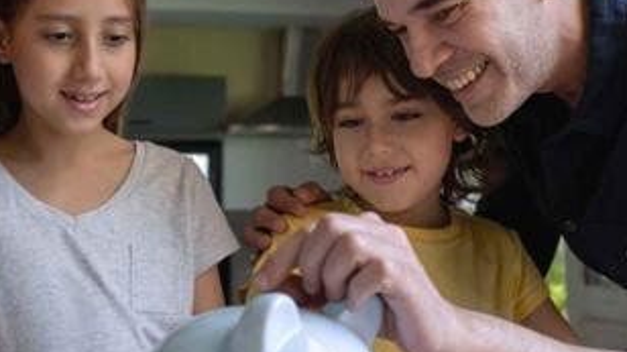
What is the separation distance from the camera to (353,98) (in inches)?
47.8

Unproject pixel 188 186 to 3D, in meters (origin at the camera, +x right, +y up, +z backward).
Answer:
(-0.15, -0.01, -1.22)

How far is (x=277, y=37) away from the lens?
263 inches

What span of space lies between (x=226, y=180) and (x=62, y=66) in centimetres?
553

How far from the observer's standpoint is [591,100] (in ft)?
3.57

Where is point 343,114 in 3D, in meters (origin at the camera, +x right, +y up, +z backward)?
(0.03, 0.07, -1.22)

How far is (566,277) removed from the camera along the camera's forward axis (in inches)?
115

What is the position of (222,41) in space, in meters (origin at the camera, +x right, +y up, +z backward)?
(-0.60, 0.88, -6.68)

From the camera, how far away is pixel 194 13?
6.22 meters

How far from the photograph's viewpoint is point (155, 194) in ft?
3.91

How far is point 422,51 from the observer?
1066mm

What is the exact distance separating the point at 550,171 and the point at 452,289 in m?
0.17

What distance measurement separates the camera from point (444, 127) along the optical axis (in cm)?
122

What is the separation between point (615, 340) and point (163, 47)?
449cm

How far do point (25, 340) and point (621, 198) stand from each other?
641 mm

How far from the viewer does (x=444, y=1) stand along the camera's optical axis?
104 centimetres

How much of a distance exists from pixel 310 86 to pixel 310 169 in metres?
5.22

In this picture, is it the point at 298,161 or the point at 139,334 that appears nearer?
the point at 139,334

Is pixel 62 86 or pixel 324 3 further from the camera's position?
pixel 324 3

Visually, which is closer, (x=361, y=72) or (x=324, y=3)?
(x=361, y=72)

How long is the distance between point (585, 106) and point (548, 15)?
0.37 feet
